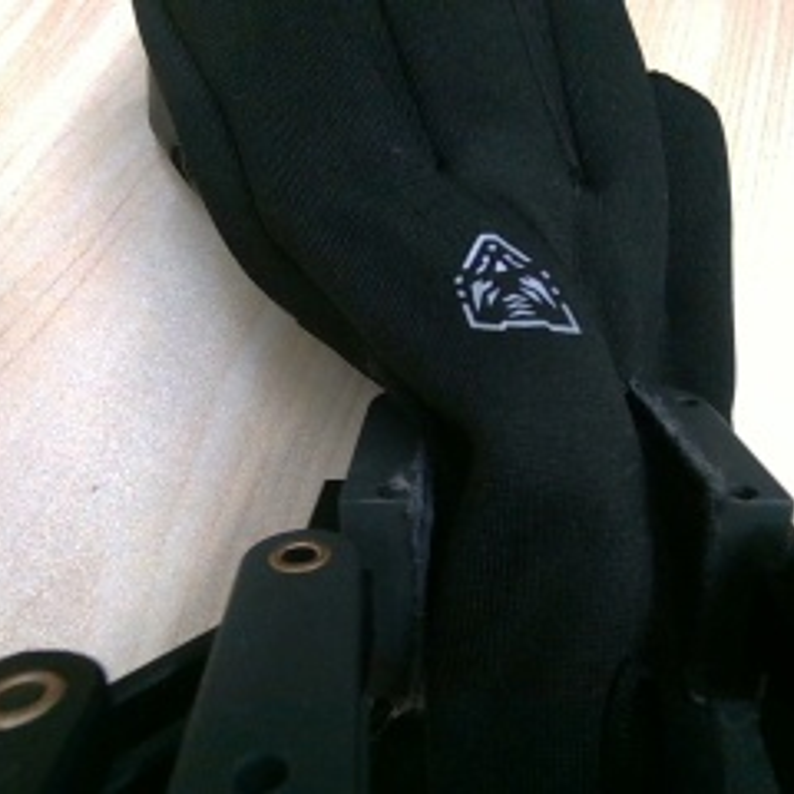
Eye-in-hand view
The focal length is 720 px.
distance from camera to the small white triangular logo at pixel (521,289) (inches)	3.5
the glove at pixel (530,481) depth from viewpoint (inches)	3.2
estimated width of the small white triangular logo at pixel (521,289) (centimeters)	1.2
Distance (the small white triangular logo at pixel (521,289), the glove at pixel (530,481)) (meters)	0.024
